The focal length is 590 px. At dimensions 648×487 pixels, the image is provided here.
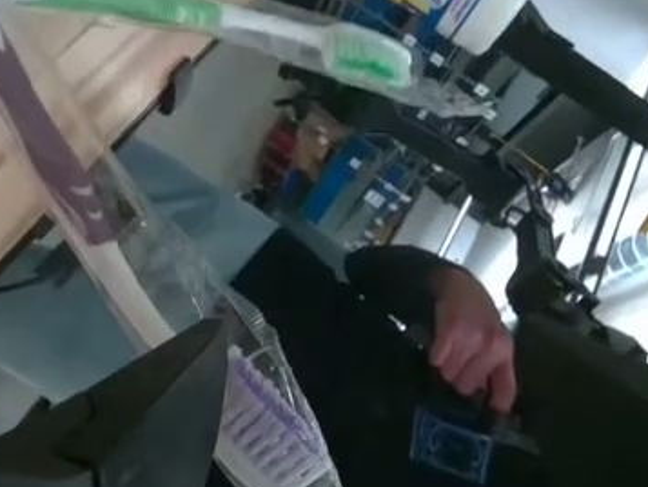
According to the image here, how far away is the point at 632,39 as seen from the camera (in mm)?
4332

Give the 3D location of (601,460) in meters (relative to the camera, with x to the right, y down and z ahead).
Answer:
(0.038, 0.029, 0.080)

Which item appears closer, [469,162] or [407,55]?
[407,55]

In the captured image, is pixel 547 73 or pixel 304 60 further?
pixel 547 73

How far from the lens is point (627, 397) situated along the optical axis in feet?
0.242

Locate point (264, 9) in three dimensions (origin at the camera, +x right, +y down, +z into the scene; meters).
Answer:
(-0.019, -0.074, 0.185)

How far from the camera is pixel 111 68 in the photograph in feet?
1.266

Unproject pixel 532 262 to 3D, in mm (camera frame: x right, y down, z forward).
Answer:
(259, 23, 728)

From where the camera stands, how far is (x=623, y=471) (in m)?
0.075

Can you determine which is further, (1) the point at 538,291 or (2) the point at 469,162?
(2) the point at 469,162

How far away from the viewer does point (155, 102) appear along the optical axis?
0.499m

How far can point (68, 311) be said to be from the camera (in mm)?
752

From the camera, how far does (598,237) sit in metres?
3.207

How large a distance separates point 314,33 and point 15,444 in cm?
15.5

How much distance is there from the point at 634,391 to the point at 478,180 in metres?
0.826

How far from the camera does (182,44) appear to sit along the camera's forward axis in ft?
1.549

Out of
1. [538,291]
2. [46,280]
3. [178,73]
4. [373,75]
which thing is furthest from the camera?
[538,291]

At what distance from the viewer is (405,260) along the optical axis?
2.580 feet

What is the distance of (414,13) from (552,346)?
1.711 feet

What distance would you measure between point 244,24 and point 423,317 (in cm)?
60.1

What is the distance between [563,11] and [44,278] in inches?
185.25

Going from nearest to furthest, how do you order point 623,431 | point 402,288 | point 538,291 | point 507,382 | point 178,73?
1. point 623,431
2. point 178,73
3. point 507,382
4. point 538,291
5. point 402,288
